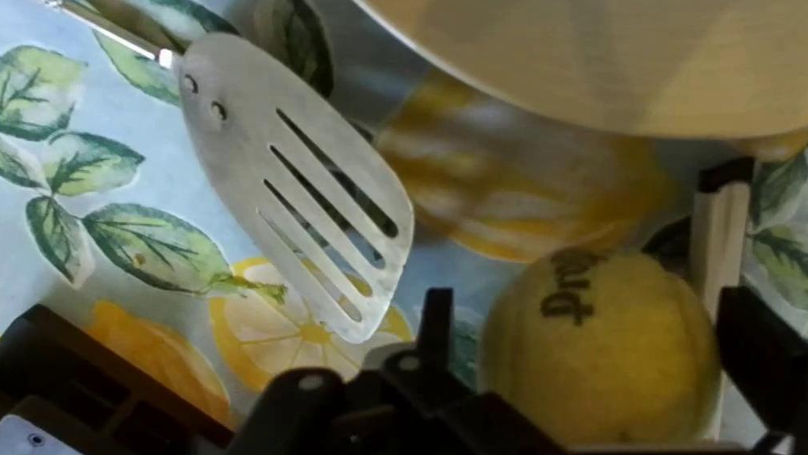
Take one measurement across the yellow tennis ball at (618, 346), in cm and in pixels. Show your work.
Actual size ≈ 6.1 cm
Edges: (479, 346), (716, 346)
Size in the image = 716 - 479 = 237 px
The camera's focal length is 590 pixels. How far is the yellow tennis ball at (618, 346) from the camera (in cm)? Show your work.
Distance = focal length · actual size / size in the image = 590 · 6.1 / 237 = 15.2 cm
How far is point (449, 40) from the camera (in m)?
0.14
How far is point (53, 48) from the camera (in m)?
0.18
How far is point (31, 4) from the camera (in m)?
0.17
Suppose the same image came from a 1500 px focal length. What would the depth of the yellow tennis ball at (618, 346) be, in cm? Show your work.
Distance = focal length · actual size / size in the image = 1500 · 6.1 / 237 = 38.6 cm
